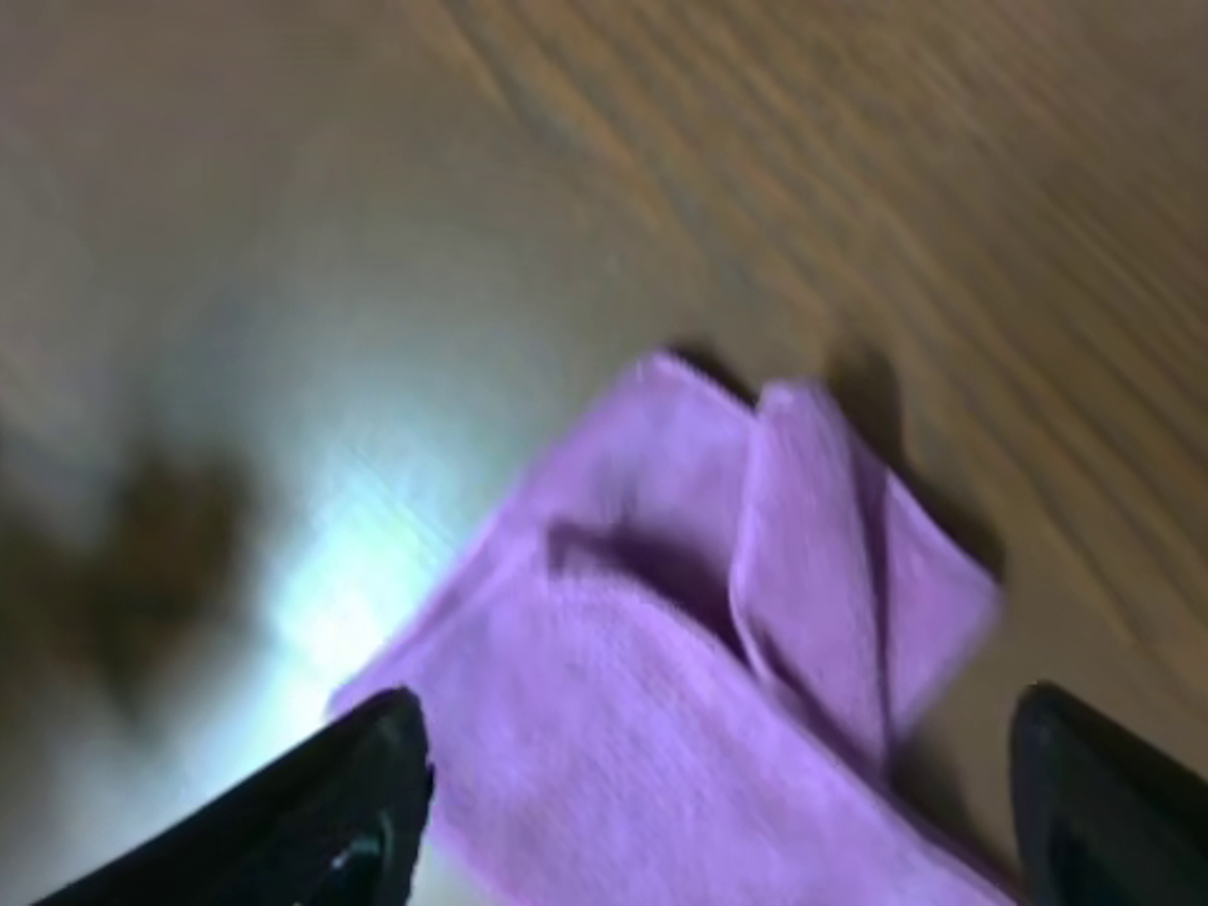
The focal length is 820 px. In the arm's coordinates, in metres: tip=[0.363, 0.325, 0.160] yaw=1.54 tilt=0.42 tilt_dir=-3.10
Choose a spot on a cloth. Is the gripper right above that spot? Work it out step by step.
Cloth: pixel (700, 625)
Going straight down, the gripper lands at: (727, 554)
Error right in the image ≈ -0.008 m
Error up in the image ≈ -0.022 m
Image right, in the arm's axes = (cos(yaw), sin(yaw)) = (cos(1.54), sin(1.54)) = (0.031, 1.000)
Image up, in the arm's axes = (-sin(yaw), cos(yaw)) = (-1.000, 0.031)
Move = error right × image right + error up × image up = -0.008 × (0.031, 1.000) + (-0.022) × (-1.000, 0.031) = (0.022, -0.009) m
New position = tip + move = (0.363, 0.325) + (0.022, -0.009) = (0.385, 0.316) m
Length of the move = √(0.022² + (-0.009)²) = 0.024 m
Lined up (within 0.02 m)? 0.024 ≥ 0.02, so no
